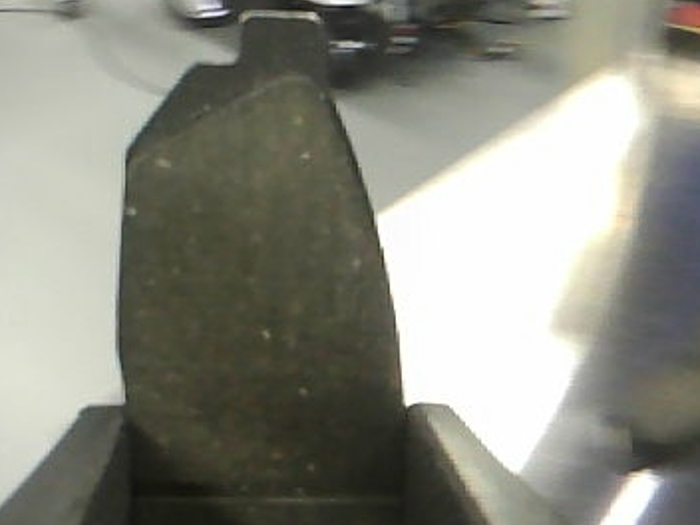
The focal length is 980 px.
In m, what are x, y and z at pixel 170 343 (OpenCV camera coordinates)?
(-0.021, 0.009, 0.112)

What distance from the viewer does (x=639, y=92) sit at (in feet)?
1.95

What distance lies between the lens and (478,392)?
0.43m

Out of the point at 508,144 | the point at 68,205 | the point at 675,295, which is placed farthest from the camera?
the point at 68,205

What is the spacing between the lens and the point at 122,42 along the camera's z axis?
8.419 feet

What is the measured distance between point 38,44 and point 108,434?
265.9 centimetres

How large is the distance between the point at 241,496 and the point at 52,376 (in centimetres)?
160.1

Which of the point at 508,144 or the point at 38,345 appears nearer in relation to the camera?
the point at 508,144

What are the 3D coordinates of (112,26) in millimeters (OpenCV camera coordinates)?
(-652, -649, 2638)

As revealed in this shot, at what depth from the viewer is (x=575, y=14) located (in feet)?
2.48

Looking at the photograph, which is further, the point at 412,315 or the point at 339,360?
the point at 412,315

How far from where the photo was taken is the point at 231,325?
11.3 centimetres

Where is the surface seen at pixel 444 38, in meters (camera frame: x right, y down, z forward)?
(0.223, -0.532, 2.340)

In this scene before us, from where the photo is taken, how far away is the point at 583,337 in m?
0.44

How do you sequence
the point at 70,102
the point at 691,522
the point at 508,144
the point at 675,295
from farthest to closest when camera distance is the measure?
the point at 70,102
the point at 508,144
the point at 675,295
the point at 691,522

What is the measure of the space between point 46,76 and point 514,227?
2161 millimetres

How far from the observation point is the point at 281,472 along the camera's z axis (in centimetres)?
11.2

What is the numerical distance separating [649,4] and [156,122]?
0.64 meters

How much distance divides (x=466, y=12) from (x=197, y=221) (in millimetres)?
2406

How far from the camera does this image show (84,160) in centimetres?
212.8

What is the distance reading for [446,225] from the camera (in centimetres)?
50.6

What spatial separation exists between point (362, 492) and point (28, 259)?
1858 millimetres

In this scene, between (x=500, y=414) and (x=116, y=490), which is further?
(x=500, y=414)
